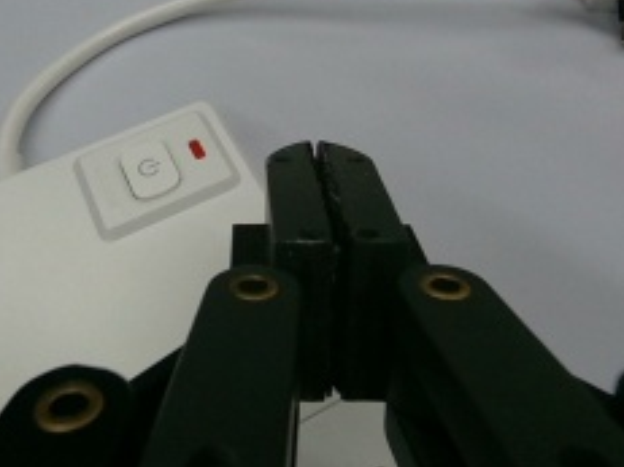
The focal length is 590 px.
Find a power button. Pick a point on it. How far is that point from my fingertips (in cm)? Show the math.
Where the fingertips would meet: pixel (309, 198), depth ~ 11.2 cm
Power button: pixel (152, 174), depth ~ 15.4 cm
Forward = object depth - fingertip depth = 15.4 - 11.2 = 4.2 cm
Right of the fingertips ~ -3.8 cm
Down from the fingertips ~ -0.3 cm
Total distance = sqrt(forward**2 + right**2 + down**2) = sqrt(4.2**2 + (-3.8)**2 + (-0.3)**2) = 5.7 cm
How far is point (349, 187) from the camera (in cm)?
9.1
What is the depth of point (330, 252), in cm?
7.9
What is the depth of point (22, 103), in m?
0.198
